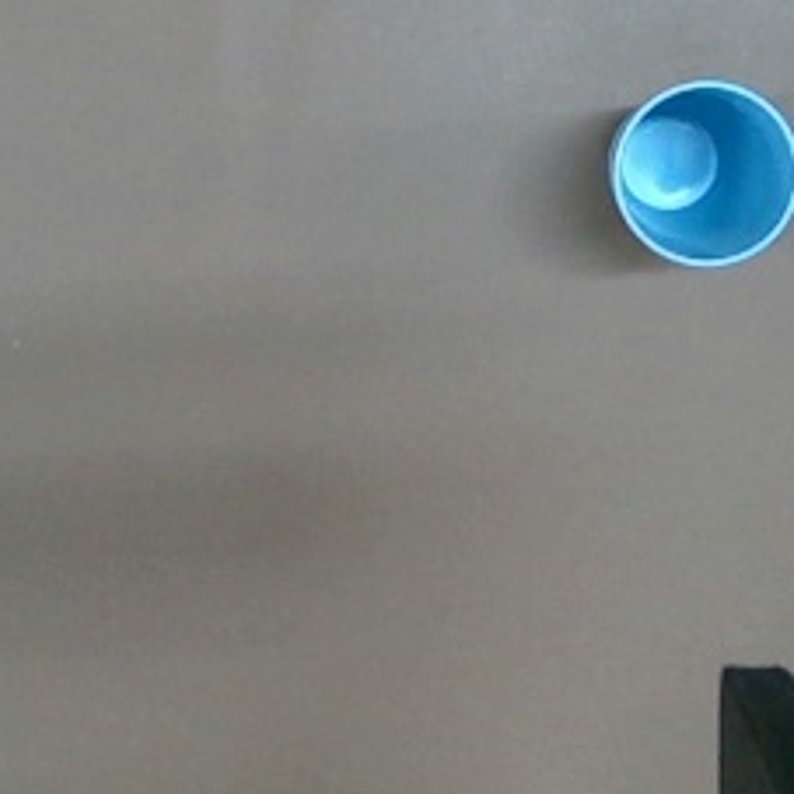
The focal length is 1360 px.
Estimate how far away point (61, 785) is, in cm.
71.5
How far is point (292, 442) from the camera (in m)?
0.70
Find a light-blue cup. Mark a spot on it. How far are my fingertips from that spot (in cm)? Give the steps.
Where the fingertips would meet: at (322, 694), depth ≈ 16.4 cm
Light-blue cup: at (708, 169), depth ≈ 66.9 cm
Ahead = object depth - fingertip depth = 66.9 - 16.4 = 50.5 cm
Right of the fingertips ≈ 15.7 cm
Down from the fingertips ≈ -7.5 cm
Total distance = √(ahead² + right² + down²) = √(50.5² + 15.7² + (-7.5)²) = 53.4 cm
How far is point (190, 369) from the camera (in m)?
0.70
